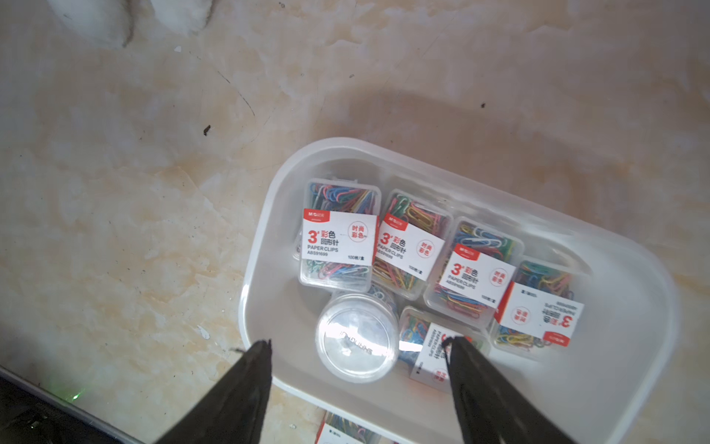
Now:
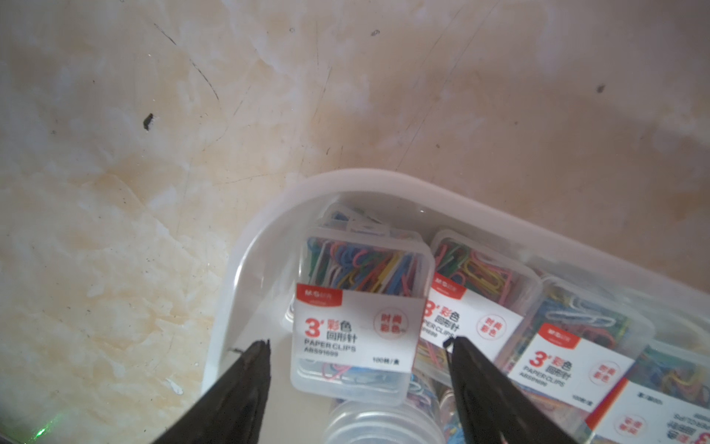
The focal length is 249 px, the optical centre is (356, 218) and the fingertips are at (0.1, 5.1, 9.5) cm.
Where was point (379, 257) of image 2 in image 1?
[352, 196]
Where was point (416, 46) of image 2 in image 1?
[376, 83]
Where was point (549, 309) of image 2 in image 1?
[462, 238]
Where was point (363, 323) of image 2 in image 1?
[342, 232]
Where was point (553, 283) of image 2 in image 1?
[463, 221]
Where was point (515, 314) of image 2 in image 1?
[439, 239]
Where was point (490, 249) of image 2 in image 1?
[424, 201]
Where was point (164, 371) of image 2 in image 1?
[196, 319]
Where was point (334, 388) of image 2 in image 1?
[325, 282]
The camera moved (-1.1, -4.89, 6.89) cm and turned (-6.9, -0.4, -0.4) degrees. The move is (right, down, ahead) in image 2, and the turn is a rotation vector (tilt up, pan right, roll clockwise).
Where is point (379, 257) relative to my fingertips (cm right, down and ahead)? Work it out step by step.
Match in image 1: (352, 196)
Lens distortion: small
Without the rotation = (352, 196) rotated by (6.9, 0.4, 0.4) degrees = (354, 165)
Shift in y = 165 - 257 = -92 px
Pixels from centre = 165 - 218 = -53 px
Depth = (focal length * move down - pixels from centre * move ahead) / shift = (249 * (-4.89) - (-53) * 6.89) / (-92) = (-1217.61 - (-365.17)) / (-92) = -852.44 / (-92) = 9.3 cm
Right of the camera ~ 0.9 cm
Down from the camera ~ 1.3 cm
From the fingertips = (right, down, depth) - fingertips = (0.9, 1.3, 9.3) - (0.1, 5.1, 9.5) = (0.8, -3.8, -0.2) cm
Between the fingers? no
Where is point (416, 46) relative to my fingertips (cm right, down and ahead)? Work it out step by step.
Match in image 1: (376, 83)
Lens distortion: small
Without the rotation = (376, 83) rotated by (6.9, 0.4, 0.4) degrees = (381, 41)
Shift in x = 381 - 416 = -35 px
Pixels from centre = 381 - 356 = 25 px
Depth = (focal length * move right - pixels from centre * move ahead) / shift = (249 * (-1.1) - 25 * 6.89) / (-35) = (-273.9 - 172.25) / (-35) = -446.15 / (-35) = 12.7 cm
Right of the camera ~ 3.0 cm
Down from the camera ~ -8.2 cm
From the fingertips = (right, down, depth) - fingertips = (3.0, -8.2, 12.7) - (0.1, 5.1, 9.5) = (2.9, -13.3, 3.2) cm
Between the fingers? no
